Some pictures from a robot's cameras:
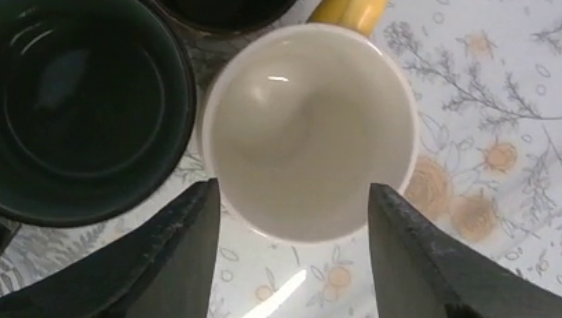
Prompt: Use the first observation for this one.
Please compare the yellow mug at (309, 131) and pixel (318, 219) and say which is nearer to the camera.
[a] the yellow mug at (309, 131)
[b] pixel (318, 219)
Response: b

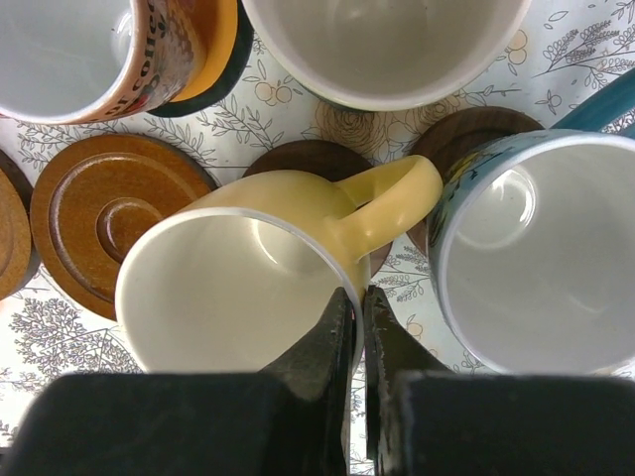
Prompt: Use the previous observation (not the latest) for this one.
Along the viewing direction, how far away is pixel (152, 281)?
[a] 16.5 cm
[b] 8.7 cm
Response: b

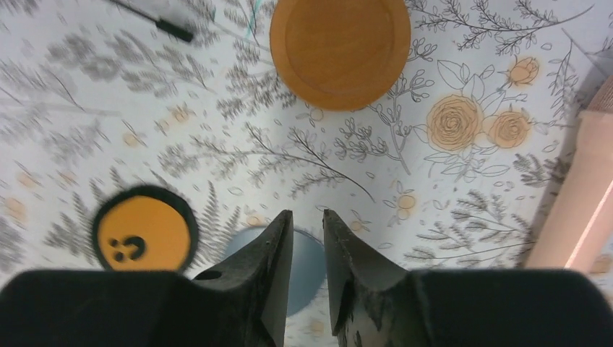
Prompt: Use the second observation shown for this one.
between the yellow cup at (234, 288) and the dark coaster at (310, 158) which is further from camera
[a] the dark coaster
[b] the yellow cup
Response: a

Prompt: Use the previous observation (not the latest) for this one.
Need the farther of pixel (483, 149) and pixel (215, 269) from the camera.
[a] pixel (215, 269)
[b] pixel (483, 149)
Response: a

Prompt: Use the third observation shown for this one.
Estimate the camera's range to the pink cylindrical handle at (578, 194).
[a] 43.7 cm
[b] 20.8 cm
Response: b

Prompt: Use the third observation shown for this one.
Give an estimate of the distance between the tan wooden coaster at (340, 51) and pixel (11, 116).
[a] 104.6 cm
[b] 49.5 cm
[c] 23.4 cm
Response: c

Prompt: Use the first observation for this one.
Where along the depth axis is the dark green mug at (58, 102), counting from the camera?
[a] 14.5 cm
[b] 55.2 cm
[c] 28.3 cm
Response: c

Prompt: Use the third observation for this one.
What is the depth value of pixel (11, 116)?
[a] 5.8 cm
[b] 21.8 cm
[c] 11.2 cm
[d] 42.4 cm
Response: b

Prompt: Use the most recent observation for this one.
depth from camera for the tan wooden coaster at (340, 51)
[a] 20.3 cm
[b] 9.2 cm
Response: a

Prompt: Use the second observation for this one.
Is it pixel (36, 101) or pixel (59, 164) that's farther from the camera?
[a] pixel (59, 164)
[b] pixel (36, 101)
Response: a

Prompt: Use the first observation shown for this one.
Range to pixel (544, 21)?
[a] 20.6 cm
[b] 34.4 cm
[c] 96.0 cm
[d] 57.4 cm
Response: b

